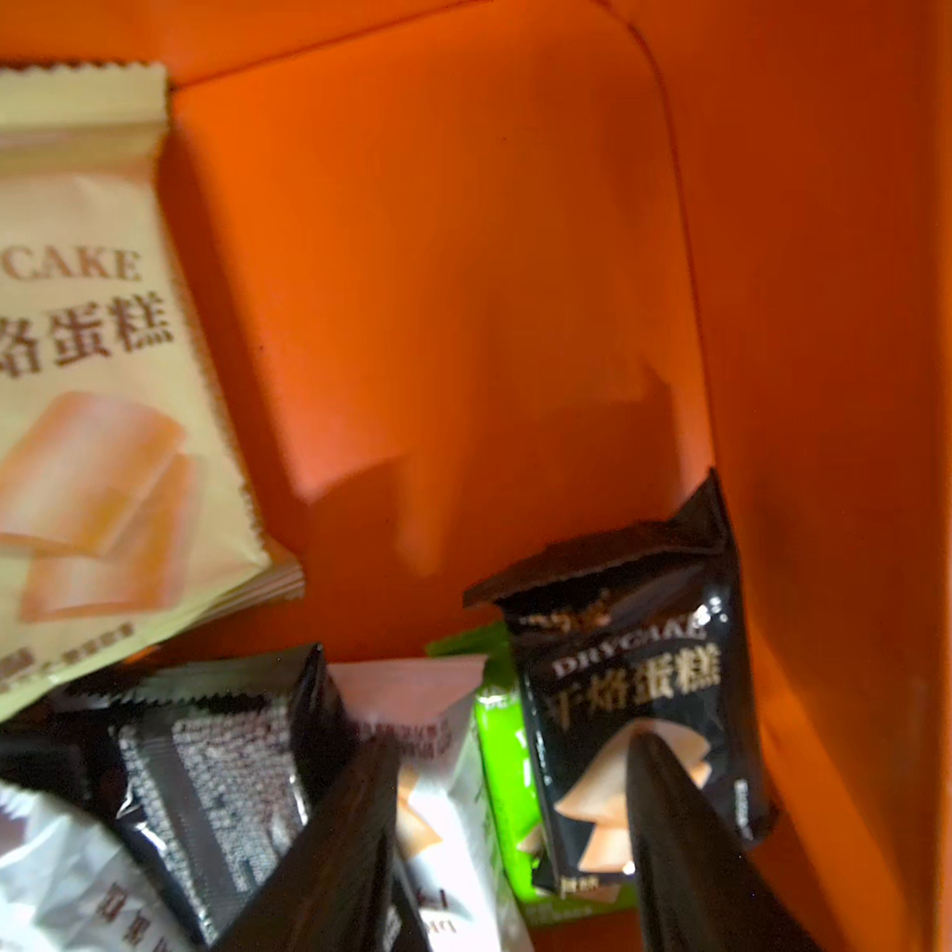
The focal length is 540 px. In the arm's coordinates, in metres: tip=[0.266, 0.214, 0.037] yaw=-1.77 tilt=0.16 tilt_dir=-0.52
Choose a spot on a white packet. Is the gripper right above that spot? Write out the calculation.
White packet: at (410, 699)
Where the gripper would land: (505, 746)
Error right in the image ≈ -0.018 m
Error up in the image ≈ 0.010 m
Image right, in the arm's axes = (cos(yaw), sin(yaw)) = (cos(-1.77), sin(-1.77)) = (-0.198, -0.980)
Image up, in the arm's axes = (-sin(yaw), cos(yaw)) = (0.980, -0.198)
Move = error right × image right + error up × image up = -0.018 × (-0.198, -0.980) + 0.010 × (0.980, -0.198) = (0.013, 0.016) m
Target = tip + move = (0.266, 0.214) + (0.013, 0.016) = (0.279, 0.230) m
Distance to move = √(0.013² + 0.016²) = 0.021 m
Lined up (within 0.02 m)? 0.021 ≥ 0.02, so no
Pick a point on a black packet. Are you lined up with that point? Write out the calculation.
Black packet: at (621, 609)
Where the gripper would land: (505, 746)
Error right in the image ≈ 0.019 m
Error up in the image ≈ 0.028 m
Image right, in the arm's axes = (cos(yaw), sin(yaw)) = (cos(-1.77), sin(-1.77)) = (-0.198, -0.980)
Image up, in the arm's axes = (-sin(yaw), cos(yaw)) = (0.980, -0.198)
Move = error right × image right + error up × image up = 0.019 × (-0.198, -0.980) + 0.028 × (0.980, -0.198) = (0.024, -0.024) m
Target = tip + move = (0.266, 0.214) + (0.024, -0.024) = (0.290, 0.190) m
Distance to move = √(0.024² + (-0.024)²) = 0.034 m
Lined up (within 0.02 m)? 0.034 ≥ 0.02, so no
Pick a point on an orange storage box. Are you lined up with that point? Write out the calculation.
Orange storage box: at (573, 246)
Where the gripper would land: (505, 746)
Error right in the image ≈ 0.012 m
Error up in the image ≈ 0.083 m
Image right, in the arm's axes = (cos(yaw), sin(yaw)) = (cos(-1.77), sin(-1.77)) = (-0.198, -0.980)
Image up, in the arm's axes = (-sin(yaw), cos(yaw)) = (0.980, -0.198)
Move = error right × image right + error up × image up = 0.012 × (-0.198, -0.980) + 0.083 × (0.980, -0.198) = (0.079, -0.028) m
Target = tip + move = (0.266, 0.214) + (0.079, -0.028) = (0.345, 0.186) m
Distance to move = √(0.079² + (-0.028)²) = 0.084 m
Lined up (within 0.02 m)? 0.084 ≥ 0.02, so no
